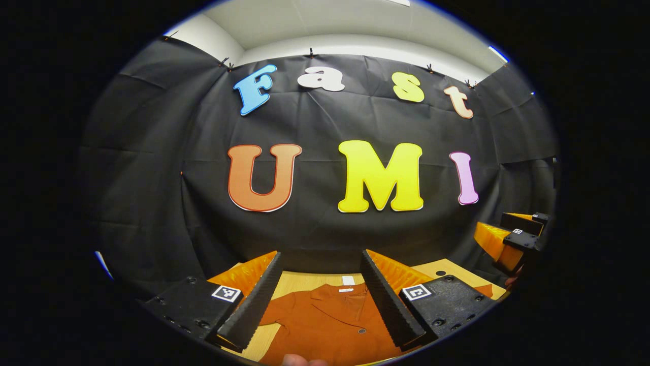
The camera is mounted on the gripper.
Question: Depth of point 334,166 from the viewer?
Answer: 22.5 in or so.

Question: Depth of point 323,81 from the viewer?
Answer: 23.4 in or so.

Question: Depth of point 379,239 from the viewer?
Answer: 22.4 in or so.

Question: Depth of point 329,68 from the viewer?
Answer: 23.5 in or so.

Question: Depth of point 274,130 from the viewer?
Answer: 23.8 in or so.

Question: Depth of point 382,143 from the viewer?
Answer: 22.6 in or so.

